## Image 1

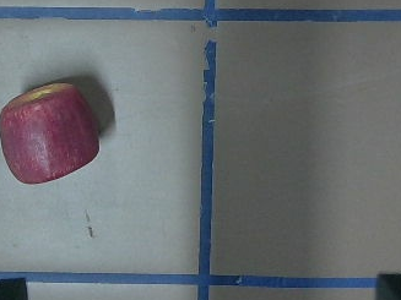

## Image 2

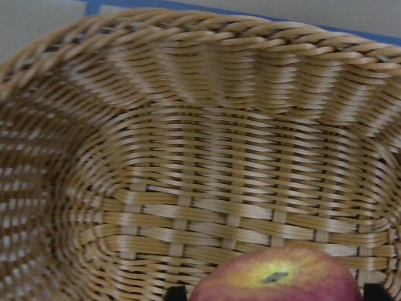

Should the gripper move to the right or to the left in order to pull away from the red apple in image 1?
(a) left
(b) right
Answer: (b)
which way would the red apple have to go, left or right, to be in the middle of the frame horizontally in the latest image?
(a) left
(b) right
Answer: (a)
